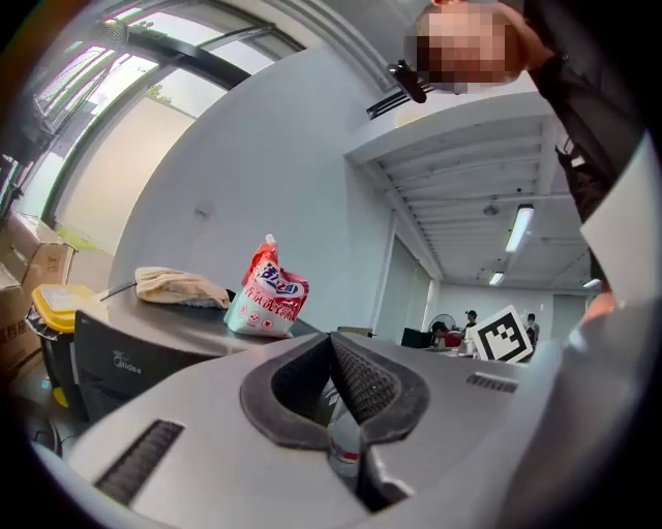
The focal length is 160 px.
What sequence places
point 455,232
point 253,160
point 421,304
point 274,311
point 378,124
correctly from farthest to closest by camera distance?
point 421,304 > point 455,232 > point 378,124 > point 253,160 > point 274,311

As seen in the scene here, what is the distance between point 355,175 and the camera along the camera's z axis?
157.5 cm

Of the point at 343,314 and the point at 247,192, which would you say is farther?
the point at 343,314

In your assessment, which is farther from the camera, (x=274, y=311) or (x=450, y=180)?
(x=450, y=180)

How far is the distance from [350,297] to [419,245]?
2232mm

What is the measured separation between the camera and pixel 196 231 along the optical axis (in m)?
0.692

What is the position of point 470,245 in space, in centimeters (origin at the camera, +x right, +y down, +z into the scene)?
(295.7, -32.1, 265.5)

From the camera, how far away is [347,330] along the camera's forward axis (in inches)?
61.21

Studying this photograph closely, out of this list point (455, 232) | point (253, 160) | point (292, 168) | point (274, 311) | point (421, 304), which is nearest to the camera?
point (274, 311)

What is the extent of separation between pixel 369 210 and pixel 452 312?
409.3 cm

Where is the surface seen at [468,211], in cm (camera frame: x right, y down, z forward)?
(208.9, -75.2, 186.3)

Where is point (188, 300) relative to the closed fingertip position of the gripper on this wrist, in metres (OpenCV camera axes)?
(-0.360, 0.045, 0.190)

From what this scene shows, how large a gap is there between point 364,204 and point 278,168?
1042 mm

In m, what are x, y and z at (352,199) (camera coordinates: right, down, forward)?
(0.221, -0.635, 1.556)

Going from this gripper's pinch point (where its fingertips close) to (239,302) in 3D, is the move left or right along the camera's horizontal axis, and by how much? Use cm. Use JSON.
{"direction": "left", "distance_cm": 23.0}

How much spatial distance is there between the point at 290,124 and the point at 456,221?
2773 mm

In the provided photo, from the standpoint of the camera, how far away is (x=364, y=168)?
1625 mm

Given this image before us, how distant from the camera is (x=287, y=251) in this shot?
1.092 meters

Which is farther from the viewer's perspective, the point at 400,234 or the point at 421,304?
the point at 421,304

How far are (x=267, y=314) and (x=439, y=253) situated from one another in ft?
14.106

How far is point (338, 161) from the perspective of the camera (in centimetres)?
139.8

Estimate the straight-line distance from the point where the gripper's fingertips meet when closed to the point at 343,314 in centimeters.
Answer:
152.0

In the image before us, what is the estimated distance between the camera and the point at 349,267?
1.561 metres

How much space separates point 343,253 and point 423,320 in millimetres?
3972

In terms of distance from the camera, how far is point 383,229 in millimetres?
2013

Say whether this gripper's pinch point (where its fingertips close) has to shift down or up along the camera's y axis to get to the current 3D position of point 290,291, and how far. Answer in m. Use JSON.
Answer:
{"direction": "down", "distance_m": 0.034}

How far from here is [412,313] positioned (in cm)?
333.8
